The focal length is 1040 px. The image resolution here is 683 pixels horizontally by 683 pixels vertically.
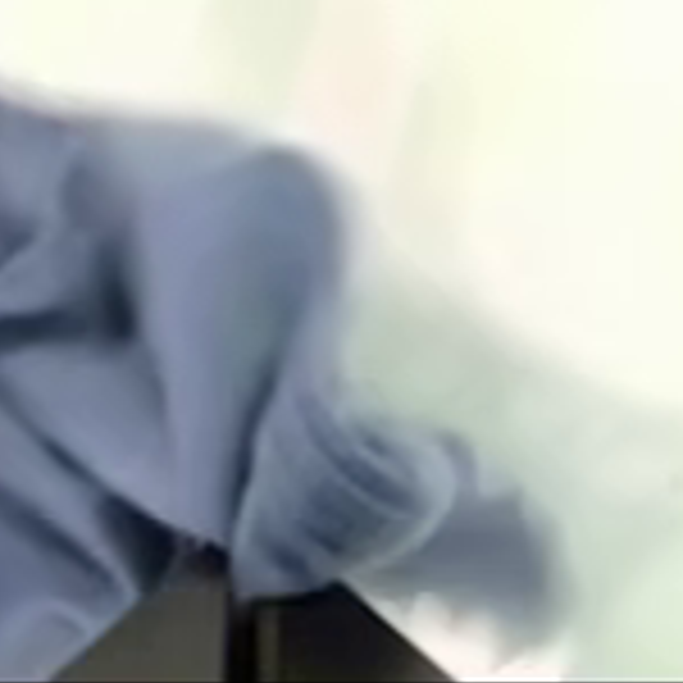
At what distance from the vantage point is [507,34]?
0.306 m

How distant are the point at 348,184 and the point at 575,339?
8.6cm

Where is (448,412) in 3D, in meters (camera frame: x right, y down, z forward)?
(0.034, 0.023, 0.337)

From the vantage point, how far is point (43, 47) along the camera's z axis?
0.385 metres

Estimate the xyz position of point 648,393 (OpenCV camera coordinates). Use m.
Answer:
(0.089, 0.015, 0.314)

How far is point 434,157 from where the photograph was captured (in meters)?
0.324

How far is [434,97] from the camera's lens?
12.59 inches

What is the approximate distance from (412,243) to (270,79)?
7.3 centimetres

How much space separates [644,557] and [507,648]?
0.173ft

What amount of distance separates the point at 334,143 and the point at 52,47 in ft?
0.406

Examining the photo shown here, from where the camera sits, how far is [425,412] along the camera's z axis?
34.0 centimetres

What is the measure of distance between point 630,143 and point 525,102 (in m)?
0.032

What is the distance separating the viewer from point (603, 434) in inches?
12.62

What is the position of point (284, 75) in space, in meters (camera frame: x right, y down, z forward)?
(-0.019, -0.087, 0.343)

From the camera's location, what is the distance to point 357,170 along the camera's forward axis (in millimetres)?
336

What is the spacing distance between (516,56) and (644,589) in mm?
162

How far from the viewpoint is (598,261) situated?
0.311m

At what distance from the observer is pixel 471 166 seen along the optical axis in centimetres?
32.0
